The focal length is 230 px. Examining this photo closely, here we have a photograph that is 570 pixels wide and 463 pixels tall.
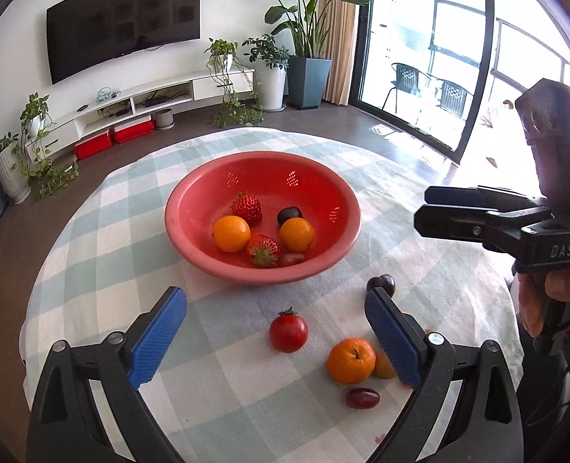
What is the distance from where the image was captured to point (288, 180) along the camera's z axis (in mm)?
302

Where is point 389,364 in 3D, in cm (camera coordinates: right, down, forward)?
(8.5, 10.7, 15.0)

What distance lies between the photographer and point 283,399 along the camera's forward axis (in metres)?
0.149

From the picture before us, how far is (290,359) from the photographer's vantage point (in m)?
0.175

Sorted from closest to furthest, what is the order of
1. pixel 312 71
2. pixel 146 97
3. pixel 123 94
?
1. pixel 123 94
2. pixel 146 97
3. pixel 312 71

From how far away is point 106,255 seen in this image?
0.223 m

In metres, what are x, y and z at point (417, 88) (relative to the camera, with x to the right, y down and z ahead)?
(1.442, -1.505, 1.819)

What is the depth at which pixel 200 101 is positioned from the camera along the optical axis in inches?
72.63

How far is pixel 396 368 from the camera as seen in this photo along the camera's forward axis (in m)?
0.073

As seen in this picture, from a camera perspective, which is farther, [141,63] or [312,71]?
[312,71]

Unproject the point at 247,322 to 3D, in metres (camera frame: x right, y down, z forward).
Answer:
(-0.034, 0.082, 0.196)

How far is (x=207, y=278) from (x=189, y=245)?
57 millimetres

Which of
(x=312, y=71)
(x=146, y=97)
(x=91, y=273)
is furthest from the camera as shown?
(x=312, y=71)

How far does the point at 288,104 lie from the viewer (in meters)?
2.161

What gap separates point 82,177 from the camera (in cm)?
114.2

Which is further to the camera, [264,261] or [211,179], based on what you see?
[211,179]

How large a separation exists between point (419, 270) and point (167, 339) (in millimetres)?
267

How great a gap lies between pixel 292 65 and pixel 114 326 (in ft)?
7.650

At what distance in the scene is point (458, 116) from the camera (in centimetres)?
159.3

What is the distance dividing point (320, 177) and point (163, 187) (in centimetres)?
24.0

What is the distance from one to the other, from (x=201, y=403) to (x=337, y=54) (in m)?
2.768

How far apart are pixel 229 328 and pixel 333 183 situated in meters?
0.192
